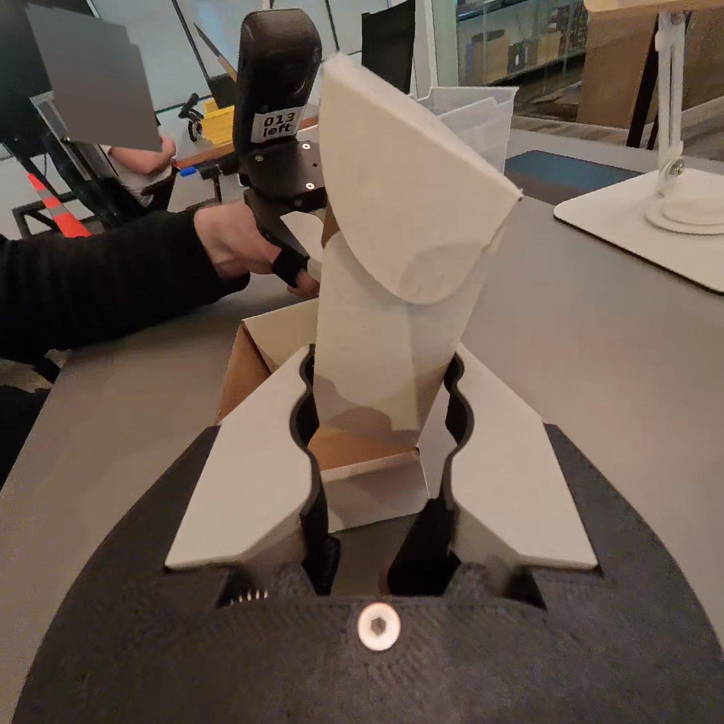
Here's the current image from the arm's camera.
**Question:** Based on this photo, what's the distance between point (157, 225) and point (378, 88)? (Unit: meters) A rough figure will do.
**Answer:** 0.35 m

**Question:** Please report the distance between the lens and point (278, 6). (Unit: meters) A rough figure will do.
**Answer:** 4.07 m

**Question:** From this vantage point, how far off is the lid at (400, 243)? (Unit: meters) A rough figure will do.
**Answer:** 0.08 m

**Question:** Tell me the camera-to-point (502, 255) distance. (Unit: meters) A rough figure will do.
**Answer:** 0.36 m

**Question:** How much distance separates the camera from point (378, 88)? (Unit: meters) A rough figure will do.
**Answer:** 0.08 m

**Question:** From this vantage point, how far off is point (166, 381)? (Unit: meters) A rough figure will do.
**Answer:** 0.33 m

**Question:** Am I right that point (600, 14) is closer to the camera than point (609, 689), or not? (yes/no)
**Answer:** no

